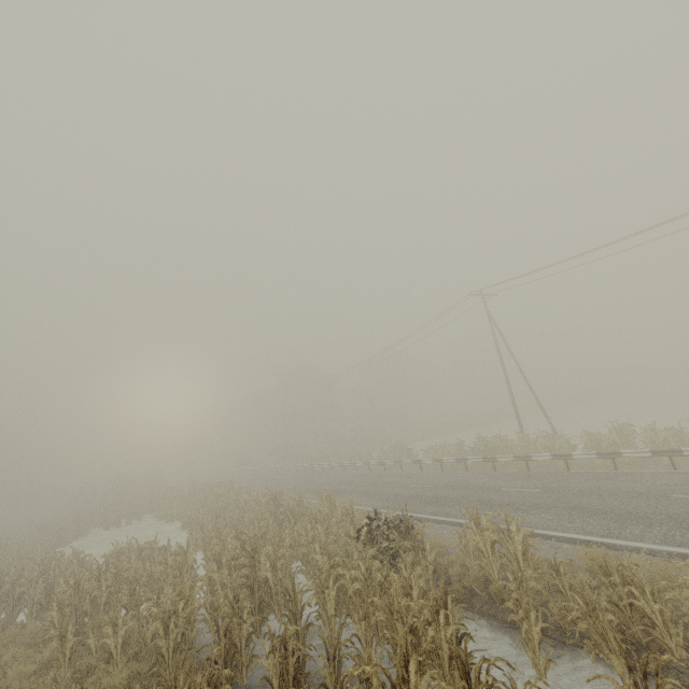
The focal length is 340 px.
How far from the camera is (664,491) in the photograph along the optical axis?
11258 millimetres

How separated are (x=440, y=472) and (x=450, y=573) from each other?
48.7ft

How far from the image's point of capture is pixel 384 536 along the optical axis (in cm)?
995

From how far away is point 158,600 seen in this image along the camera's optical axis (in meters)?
9.28

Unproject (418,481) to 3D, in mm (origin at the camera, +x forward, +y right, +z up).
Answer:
(20469, 4382, -8156)

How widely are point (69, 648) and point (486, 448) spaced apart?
2105 cm

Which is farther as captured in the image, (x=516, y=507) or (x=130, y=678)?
(x=516, y=507)

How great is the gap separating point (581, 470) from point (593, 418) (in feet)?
88.0

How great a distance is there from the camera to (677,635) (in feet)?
18.8

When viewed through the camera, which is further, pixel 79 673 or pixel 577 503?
pixel 577 503

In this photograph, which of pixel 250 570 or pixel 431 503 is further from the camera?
pixel 431 503

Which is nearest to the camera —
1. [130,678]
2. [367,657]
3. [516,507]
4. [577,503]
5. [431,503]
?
[367,657]

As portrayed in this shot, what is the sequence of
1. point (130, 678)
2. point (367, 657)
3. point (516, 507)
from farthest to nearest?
point (516, 507)
point (130, 678)
point (367, 657)

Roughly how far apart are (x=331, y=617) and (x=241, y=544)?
5.54 meters

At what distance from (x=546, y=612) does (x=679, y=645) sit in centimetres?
187

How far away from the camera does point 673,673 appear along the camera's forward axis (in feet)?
17.5

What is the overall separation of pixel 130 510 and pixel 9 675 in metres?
28.3

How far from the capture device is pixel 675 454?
44.0 feet

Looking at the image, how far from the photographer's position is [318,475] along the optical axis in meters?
32.5

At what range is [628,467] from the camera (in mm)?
15141

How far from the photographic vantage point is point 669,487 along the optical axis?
1156cm

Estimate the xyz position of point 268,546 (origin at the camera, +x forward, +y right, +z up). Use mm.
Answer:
(11164, -2460, -6541)
